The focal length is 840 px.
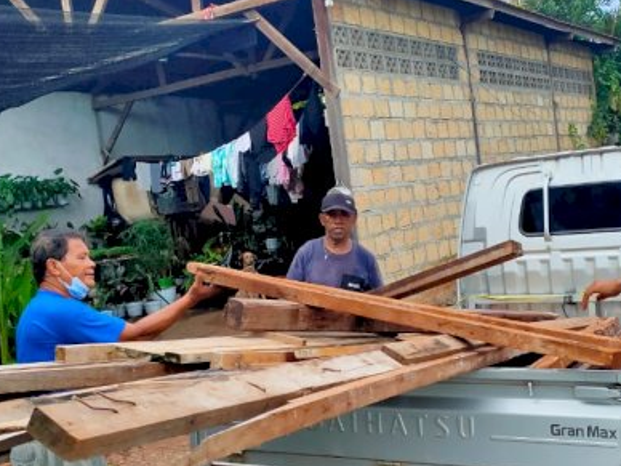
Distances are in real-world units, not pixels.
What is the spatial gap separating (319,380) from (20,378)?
97 cm

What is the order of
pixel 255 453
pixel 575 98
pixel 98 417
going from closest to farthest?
pixel 98 417
pixel 255 453
pixel 575 98

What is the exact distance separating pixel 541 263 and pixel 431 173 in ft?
14.3

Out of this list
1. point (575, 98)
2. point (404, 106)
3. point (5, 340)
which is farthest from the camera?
point (575, 98)

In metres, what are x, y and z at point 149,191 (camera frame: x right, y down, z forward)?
(-2.10, -0.54, 11.30)

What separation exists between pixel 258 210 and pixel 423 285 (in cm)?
790

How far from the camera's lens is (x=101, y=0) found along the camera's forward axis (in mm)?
7664

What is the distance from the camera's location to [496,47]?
464 inches

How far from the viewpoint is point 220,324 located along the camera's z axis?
964 centimetres

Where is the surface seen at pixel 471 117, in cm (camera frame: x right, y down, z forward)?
(210, -150, 1087)

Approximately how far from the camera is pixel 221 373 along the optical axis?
2.35 metres

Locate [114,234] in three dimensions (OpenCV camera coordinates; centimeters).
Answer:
(-247, 3, 1091)

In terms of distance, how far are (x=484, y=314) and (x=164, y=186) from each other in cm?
825

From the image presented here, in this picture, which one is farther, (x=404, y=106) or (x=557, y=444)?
(x=404, y=106)

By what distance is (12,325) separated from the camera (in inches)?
293

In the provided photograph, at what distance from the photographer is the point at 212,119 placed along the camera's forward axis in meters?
14.5

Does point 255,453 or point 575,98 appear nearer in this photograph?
point 255,453

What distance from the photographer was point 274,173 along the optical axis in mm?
9595

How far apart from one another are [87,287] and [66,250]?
0.70 feet

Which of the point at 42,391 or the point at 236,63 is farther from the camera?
the point at 236,63

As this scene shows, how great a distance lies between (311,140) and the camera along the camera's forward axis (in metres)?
9.47

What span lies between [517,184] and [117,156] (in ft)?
27.4

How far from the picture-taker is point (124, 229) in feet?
35.8
